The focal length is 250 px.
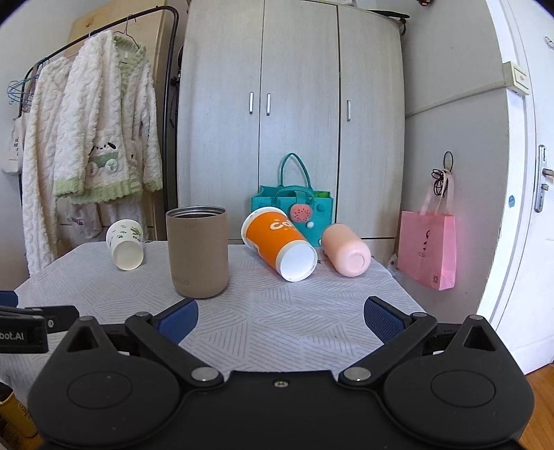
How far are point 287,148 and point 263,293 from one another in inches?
33.68

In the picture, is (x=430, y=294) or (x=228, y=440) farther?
(x=430, y=294)

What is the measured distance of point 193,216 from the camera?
28.3 cm

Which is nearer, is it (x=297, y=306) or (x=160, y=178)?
(x=297, y=306)

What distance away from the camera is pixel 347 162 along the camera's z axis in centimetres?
109.0

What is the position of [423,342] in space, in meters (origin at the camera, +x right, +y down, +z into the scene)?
(0.047, 0.033, 0.070)

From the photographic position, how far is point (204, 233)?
10.73 inches

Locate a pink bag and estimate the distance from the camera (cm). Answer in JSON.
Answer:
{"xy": [426, 248], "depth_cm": 86.1}

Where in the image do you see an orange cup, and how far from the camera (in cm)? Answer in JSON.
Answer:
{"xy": [278, 242], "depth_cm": 35.9}

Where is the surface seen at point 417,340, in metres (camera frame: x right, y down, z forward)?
(0.043, 0.031, 0.068)

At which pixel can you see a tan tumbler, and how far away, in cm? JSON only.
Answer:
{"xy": [197, 251], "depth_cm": 27.6}

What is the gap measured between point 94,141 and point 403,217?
119.6 centimetres

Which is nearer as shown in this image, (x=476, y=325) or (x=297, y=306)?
(x=476, y=325)

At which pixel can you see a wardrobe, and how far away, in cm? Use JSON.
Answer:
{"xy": [293, 121], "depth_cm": 101.1}

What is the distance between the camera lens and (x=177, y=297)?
296 mm

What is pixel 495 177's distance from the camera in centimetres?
55.3

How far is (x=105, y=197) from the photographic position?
0.69m

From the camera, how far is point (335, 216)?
3.796 ft

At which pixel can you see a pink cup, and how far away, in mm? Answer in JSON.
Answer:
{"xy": [346, 248], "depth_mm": 362}

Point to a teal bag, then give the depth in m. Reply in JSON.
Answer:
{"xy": [292, 208], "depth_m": 0.889}

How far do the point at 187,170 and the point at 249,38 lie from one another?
0.67 meters

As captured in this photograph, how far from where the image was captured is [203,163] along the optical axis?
40.01 inches

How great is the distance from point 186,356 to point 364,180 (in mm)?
1184
